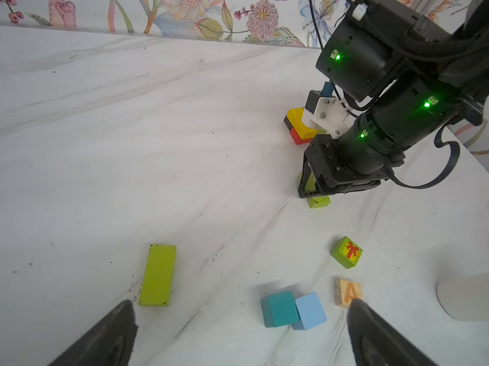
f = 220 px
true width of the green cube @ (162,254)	1.2 inches.
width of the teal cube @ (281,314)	1.5 inches.
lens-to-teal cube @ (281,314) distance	9.2 inches.
